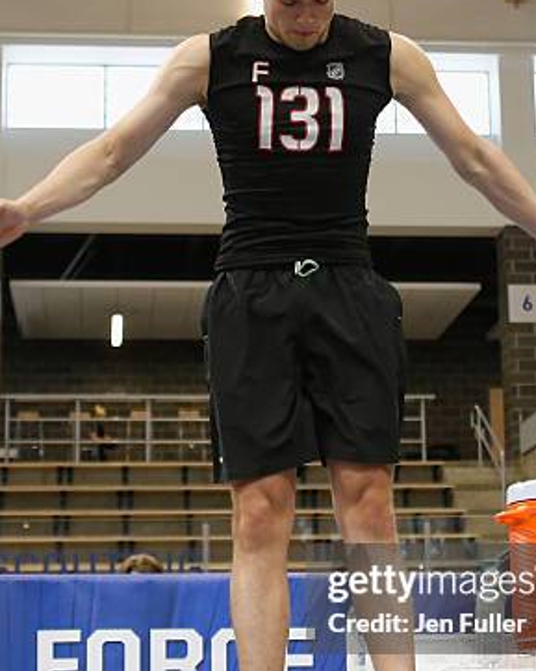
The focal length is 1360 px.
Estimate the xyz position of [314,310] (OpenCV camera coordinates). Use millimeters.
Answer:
(89, -48, 2620)

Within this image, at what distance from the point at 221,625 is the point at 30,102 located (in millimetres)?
14158

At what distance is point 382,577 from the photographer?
2.69 meters

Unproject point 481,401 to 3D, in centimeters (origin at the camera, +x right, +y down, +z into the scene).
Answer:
(365, 112, 2313)

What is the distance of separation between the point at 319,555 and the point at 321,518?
1030cm

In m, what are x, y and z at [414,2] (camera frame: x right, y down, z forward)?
(1.88, -4.26, 17.62)

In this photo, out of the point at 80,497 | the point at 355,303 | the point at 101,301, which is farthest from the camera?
the point at 101,301

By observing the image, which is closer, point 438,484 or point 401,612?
point 401,612

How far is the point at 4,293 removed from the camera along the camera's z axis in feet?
66.7

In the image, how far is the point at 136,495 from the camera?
15.8 m

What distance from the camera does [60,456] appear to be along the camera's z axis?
21.4m

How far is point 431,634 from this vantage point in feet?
11.6

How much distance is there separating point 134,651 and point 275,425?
1.87m

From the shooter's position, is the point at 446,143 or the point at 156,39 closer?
the point at 446,143

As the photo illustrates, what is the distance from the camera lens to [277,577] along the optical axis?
8.67 ft

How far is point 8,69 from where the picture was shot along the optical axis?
695 inches

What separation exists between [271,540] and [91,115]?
50.4ft

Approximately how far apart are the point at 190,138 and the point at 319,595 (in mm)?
14300

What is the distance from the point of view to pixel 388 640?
2.69 m

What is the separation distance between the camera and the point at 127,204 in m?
17.1

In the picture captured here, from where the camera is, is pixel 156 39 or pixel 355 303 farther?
pixel 156 39

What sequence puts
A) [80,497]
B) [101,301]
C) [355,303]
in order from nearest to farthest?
[355,303], [80,497], [101,301]

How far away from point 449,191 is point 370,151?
14.8 meters
